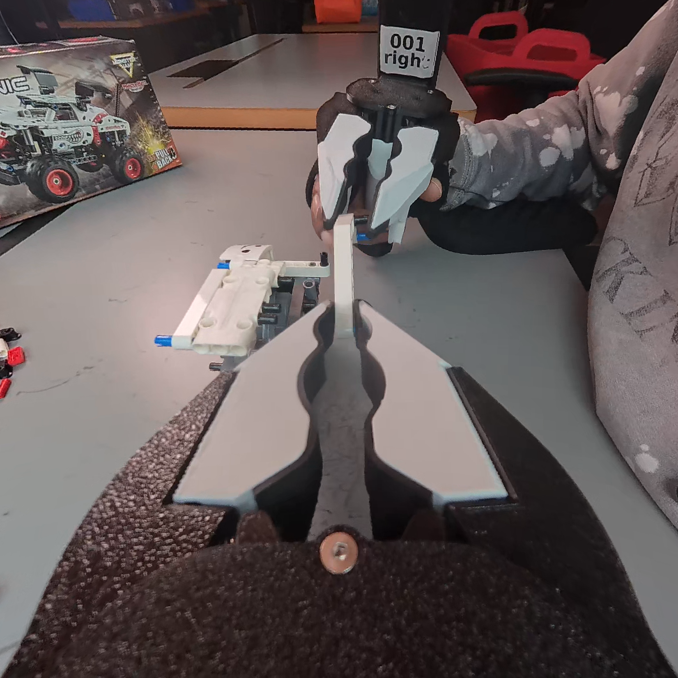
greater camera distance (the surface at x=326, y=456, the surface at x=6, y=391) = the surface at x=6, y=391
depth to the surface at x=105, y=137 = 43 centimetres
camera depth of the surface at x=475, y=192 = 32 centimetres
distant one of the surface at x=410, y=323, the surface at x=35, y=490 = the surface at x=410, y=323
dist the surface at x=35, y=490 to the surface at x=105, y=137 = 43 centimetres
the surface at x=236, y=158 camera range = 53 centimetres
